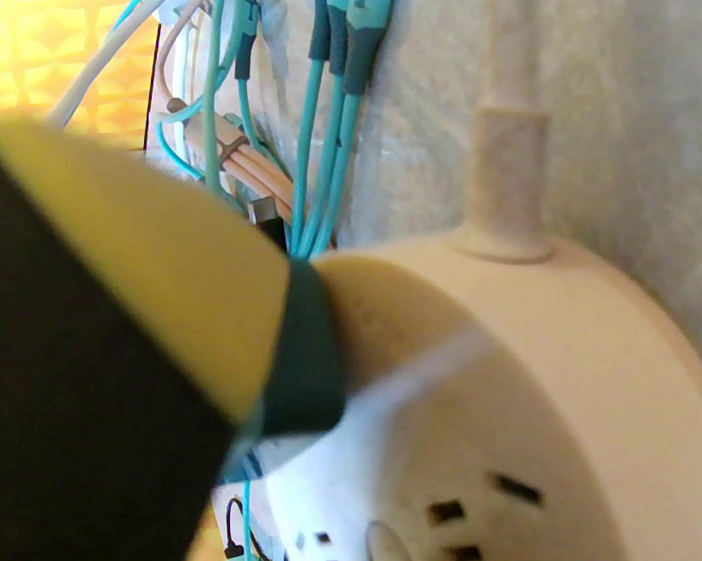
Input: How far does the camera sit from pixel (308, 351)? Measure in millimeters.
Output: 71 millimeters
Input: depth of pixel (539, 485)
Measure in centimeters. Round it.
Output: 5 centimeters
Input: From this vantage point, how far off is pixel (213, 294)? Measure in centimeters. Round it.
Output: 5 centimeters
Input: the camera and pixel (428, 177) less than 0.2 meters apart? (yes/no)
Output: yes
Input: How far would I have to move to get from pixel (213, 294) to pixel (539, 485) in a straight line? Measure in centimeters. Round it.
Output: 4 centimeters
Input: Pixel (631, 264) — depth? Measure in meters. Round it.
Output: 0.07 meters
